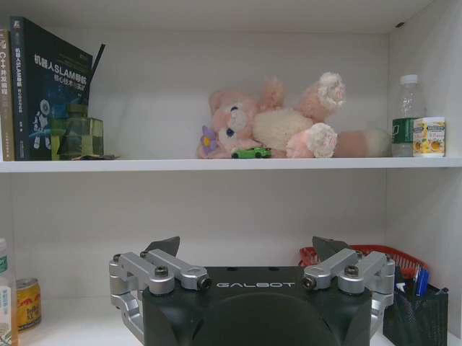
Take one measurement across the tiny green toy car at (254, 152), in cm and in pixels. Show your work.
True size ~ 7.8 cm
Edges: (232, 153), (270, 152)
Apparent size = sqrt((270 - 232)**2 + (153 - 152)**2) = 38 px
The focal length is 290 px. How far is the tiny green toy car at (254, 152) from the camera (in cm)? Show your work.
Distance = focal length * true size / apparent size = 290 * 7.8 / 38 = 59.5 cm
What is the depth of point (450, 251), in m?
0.553
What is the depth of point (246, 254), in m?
0.740
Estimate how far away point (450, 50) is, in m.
0.548
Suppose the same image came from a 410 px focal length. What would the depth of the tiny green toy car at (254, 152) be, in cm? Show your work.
Distance = focal length * true size / apparent size = 410 * 7.8 / 38 = 84.2 cm
